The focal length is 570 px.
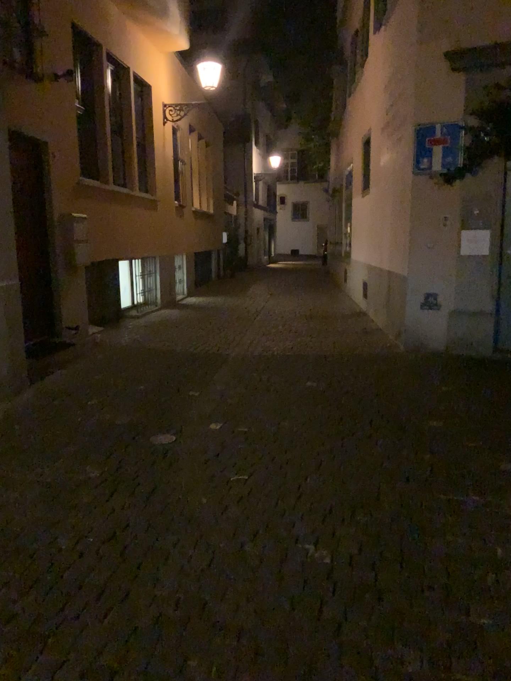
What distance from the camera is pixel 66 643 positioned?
82.4 inches

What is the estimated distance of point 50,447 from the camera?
3871mm

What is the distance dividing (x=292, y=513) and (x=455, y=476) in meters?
1.09

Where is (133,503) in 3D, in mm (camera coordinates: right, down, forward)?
(-679, 951, 3172)

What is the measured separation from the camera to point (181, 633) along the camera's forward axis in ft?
7.12

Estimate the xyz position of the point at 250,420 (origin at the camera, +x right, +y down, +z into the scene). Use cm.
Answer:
(-3, 70, 453)

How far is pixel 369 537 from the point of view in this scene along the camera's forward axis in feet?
9.30

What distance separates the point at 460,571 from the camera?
8.34 feet

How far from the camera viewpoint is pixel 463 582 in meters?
2.47

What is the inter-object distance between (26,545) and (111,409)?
2022mm

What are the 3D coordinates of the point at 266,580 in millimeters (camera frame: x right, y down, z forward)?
(52, 1096, 2514)

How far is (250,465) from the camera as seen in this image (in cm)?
369

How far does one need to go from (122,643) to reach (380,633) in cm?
98

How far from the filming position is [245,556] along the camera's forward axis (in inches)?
106

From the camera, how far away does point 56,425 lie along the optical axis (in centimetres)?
427

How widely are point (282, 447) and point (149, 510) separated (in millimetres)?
1192
